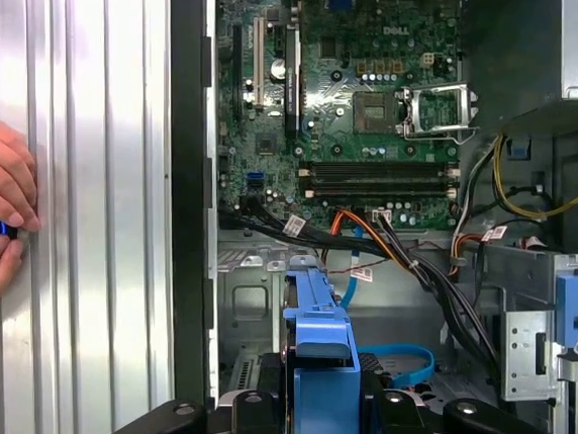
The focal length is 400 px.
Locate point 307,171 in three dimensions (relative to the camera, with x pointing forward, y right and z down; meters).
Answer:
(0.387, 0.018, -0.044)

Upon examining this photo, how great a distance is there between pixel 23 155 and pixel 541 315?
47.3 cm

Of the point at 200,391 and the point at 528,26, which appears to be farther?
the point at 528,26

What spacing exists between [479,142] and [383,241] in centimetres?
16.6

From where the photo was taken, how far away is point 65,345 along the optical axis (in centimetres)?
42.0

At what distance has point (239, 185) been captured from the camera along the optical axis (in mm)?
400

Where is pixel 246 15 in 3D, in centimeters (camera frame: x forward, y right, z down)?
(40.0, -4.3, -20.2)

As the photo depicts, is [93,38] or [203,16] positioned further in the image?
[93,38]

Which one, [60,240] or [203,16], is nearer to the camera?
[203,16]

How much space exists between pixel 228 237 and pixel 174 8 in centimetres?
22.3

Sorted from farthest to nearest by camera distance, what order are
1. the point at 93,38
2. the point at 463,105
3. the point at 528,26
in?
the point at 93,38, the point at 463,105, the point at 528,26

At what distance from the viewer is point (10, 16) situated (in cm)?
41.5

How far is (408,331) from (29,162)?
0.43m

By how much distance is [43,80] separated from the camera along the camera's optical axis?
0.42m

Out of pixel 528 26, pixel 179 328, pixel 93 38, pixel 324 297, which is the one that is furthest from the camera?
pixel 93 38

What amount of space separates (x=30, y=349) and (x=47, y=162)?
19.8 centimetres

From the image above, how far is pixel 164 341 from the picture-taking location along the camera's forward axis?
42.2cm

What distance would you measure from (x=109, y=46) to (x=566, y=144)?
482 mm

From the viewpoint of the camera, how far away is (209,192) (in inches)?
9.88

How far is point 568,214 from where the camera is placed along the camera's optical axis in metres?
0.40

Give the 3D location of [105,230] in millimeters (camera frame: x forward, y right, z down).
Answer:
(420, -192, 14)

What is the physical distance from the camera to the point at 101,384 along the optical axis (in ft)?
1.38

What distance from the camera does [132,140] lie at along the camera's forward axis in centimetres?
42.0
